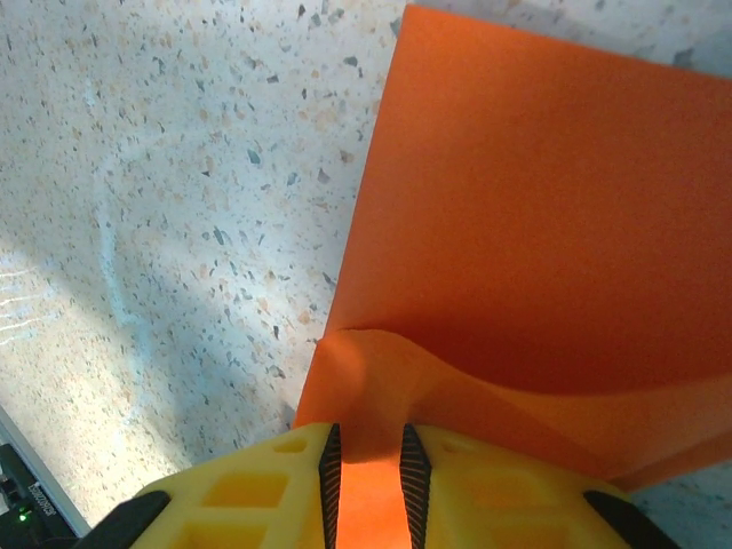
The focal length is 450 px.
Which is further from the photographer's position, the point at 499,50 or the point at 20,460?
the point at 20,460

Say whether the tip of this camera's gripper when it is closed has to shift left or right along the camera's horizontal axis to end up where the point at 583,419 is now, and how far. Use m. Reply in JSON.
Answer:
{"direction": "right", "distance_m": 0.030}

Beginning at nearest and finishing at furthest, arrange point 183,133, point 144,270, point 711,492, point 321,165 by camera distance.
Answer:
point 711,492 → point 321,165 → point 183,133 → point 144,270

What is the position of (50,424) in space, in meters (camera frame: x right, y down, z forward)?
(-0.215, 0.099, 0.300)

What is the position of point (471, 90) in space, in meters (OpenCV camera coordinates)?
(0.015, -0.027, 0.065)

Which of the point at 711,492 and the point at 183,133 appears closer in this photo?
the point at 711,492

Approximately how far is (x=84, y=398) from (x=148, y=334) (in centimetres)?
11.1

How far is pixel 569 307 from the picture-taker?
63 millimetres

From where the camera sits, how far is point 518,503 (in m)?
0.07

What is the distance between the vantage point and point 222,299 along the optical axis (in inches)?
4.88

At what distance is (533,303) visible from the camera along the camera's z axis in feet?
0.22

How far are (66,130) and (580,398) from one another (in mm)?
182

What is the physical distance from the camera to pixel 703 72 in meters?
0.05

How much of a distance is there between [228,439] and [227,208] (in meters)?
0.08

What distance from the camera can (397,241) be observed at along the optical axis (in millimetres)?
80

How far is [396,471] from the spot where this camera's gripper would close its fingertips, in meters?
0.007

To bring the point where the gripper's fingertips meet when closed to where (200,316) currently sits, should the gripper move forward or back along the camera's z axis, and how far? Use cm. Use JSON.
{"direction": "forward", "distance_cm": 4.1}

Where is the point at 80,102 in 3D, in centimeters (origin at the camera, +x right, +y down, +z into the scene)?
(-9.5, -5.8, 14.6)

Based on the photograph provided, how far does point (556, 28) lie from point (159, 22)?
0.316 ft

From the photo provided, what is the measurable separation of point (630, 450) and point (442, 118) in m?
0.06

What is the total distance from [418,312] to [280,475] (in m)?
0.04

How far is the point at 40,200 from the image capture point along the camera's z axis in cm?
19.5

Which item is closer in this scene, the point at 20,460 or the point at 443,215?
the point at 443,215

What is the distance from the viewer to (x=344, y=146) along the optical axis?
84 millimetres

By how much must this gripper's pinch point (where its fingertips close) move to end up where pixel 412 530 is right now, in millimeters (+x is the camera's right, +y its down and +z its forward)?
(7, 15, -6)

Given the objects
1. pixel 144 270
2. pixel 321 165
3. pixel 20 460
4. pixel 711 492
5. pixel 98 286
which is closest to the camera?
pixel 711 492

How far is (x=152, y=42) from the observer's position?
112 mm
